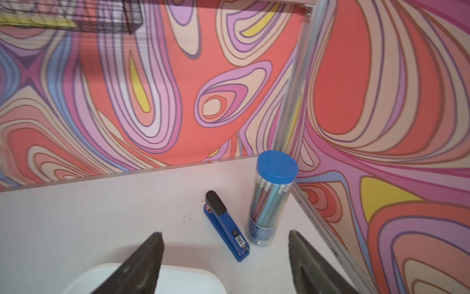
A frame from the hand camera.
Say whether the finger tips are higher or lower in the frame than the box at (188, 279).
higher

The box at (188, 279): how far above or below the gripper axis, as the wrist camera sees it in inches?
down by 8.1

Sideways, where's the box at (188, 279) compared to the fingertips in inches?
left by 2.5

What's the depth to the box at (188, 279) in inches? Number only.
10.3

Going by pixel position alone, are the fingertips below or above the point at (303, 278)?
above

